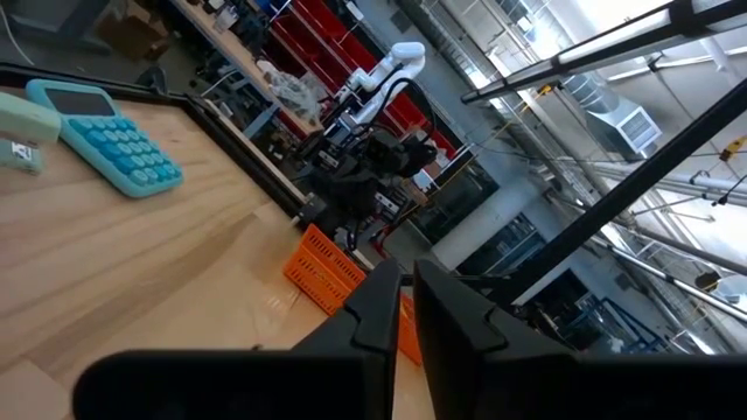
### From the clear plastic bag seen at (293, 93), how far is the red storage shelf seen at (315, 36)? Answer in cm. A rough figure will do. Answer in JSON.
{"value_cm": 264}

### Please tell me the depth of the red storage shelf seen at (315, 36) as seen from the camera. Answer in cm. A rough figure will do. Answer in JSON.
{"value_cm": 453}

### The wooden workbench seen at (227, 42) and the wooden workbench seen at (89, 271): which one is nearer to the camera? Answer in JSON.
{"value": "wooden workbench seen at (89, 271)"}

